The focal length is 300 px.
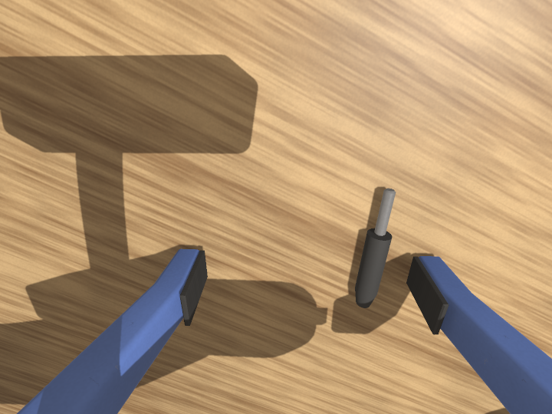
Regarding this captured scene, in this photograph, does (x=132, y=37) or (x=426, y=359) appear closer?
(x=132, y=37)

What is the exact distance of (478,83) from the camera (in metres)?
0.094

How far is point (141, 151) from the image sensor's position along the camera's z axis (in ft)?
0.359

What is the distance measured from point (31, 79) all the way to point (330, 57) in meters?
0.098

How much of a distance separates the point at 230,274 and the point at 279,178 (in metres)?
0.049

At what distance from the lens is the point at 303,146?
10.6cm

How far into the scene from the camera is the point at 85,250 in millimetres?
129

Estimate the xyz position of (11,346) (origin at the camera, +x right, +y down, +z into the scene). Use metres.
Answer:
(-0.138, 0.073, 0.158)

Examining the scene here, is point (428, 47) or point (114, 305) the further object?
point (114, 305)

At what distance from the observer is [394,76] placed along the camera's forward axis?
95mm

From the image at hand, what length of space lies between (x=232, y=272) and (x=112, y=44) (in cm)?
9.3

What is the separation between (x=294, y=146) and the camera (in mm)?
106

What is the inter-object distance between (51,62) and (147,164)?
4.2cm

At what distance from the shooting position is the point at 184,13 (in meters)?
0.091

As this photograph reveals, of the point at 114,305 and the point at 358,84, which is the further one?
the point at 114,305

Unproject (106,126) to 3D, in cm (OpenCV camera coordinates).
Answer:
(-5.9, -2.8, 10.6)

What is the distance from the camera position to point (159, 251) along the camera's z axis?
0.128 m
